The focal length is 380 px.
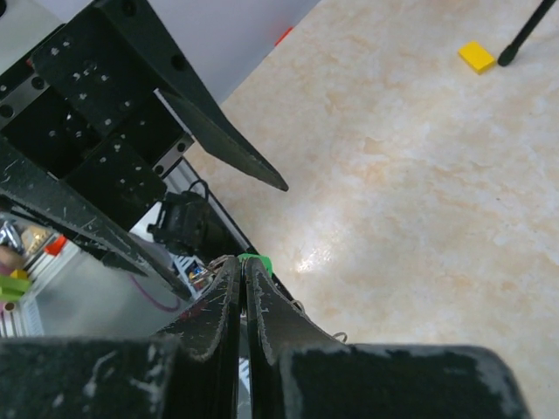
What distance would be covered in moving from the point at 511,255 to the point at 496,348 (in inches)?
4.29

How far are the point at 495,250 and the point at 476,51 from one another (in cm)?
29.1

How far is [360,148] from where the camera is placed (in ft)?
1.96

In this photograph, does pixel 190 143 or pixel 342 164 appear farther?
pixel 342 164

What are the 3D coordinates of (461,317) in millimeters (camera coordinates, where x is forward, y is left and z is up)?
(456, -214, -127)

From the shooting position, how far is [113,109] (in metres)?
0.19

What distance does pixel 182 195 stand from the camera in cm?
54.0

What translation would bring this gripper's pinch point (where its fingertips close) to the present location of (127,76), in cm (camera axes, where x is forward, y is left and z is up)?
(4.0, 6.4, 9.0)

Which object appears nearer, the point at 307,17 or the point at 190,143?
the point at 190,143

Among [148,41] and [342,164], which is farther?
[342,164]

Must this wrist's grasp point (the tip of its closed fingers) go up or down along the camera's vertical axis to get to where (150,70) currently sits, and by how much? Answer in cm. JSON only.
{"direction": "up", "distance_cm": 9.0}

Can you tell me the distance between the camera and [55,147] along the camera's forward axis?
18.4 cm

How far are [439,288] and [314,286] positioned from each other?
0.17 m

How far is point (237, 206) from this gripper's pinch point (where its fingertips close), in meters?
0.52

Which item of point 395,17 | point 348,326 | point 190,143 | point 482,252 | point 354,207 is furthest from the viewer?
point 395,17

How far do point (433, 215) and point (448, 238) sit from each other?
0.122 ft

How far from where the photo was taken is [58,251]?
32.67 inches

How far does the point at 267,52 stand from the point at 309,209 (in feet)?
1.40

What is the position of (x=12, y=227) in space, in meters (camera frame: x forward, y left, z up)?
(0.919, 0.686, -0.046)

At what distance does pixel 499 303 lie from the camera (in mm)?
446

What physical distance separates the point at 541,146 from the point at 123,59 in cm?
50.4

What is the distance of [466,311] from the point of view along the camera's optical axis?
0.46m

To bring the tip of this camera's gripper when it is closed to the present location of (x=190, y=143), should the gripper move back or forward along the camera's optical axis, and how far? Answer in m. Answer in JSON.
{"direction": "forward", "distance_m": 0.086}

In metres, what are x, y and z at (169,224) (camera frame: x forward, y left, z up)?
(0.521, 0.156, -0.021)

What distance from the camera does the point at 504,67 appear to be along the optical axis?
0.54 m

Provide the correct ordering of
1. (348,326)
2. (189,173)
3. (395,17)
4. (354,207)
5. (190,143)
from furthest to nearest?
(189,173) > (395,17) > (354,207) > (348,326) > (190,143)

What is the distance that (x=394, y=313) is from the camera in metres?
0.49
